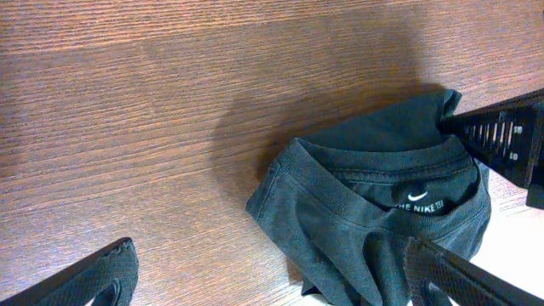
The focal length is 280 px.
<question>State the lateral offset of the navy garment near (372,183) with respect to the gripper tips.
A: left 0.074 m B: right 0.074 m</question>
<answer>B</answer>
<question>Tell me how much farther the gripper must advance to line up with the navy garment.
A: 0.102 m B: 0.145 m</question>
<answer>A</answer>
